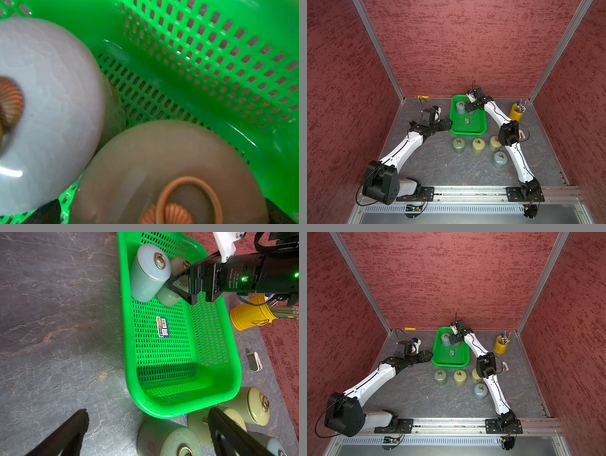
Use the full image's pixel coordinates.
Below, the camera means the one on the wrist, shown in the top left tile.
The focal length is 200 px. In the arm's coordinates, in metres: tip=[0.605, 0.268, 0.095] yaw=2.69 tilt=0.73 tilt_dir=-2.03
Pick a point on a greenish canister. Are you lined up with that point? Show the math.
Greenish canister: at (168, 170)
Where the gripper would land if lowered vertically: (154, 212)
Gap right in the image ≈ 0.005 m
Gap up in the image ≈ 0.019 m
Image right, in the arm's axes = (cos(yaw), sin(yaw)) = (cos(2.69), sin(2.69)) = (-0.900, 0.436)
Image up, in the arm's axes = (-sin(yaw), cos(yaw)) = (-0.436, -0.900)
Move = gap right × image right + gap up × image up = 0.005 × (-0.900, 0.436) + 0.019 × (-0.436, -0.900) = (-0.013, -0.015) m
Target = tip + move = (0.605, 0.268) + (-0.013, -0.015) = (0.592, 0.253) m
Length of the move = √((-0.013)² + (-0.015)²) = 0.01985 m
Lined up (within 0.02 m)? 0.01985 < 0.02, so yes
